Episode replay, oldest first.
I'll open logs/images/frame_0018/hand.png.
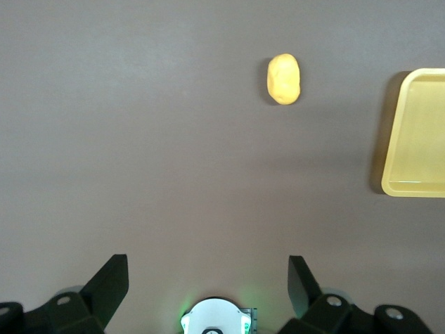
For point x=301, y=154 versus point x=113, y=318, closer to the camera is point x=301, y=154.
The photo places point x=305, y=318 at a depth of 9.1 centimeters.
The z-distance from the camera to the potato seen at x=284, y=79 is 49.2 centimeters.
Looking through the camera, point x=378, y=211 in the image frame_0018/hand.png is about 60.6 centimeters away.
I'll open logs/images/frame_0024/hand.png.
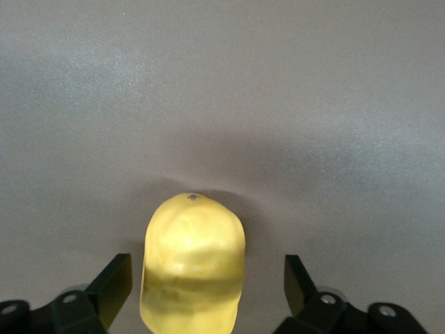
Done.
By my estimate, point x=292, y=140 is 15.8 centimeters from the camera.
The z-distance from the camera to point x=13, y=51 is 15.4 centimeters.
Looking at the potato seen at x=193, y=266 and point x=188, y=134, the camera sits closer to the potato seen at x=193, y=266.
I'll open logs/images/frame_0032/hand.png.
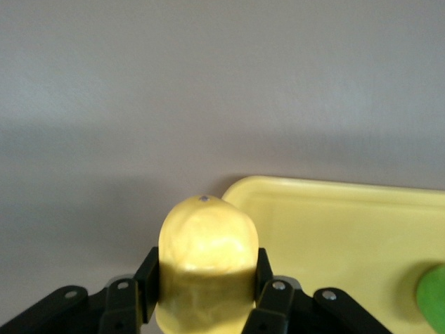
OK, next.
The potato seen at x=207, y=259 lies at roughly 12.9 centimeters from the camera.
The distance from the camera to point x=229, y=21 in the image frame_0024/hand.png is 14.9 centimeters.
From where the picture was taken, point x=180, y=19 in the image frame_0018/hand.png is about 52.2 centimeters away.
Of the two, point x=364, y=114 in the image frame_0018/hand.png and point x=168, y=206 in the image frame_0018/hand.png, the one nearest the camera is point x=364, y=114 in the image frame_0018/hand.png.
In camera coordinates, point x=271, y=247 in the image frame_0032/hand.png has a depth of 27.2 centimeters.
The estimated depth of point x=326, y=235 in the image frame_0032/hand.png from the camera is 27.8 centimeters.
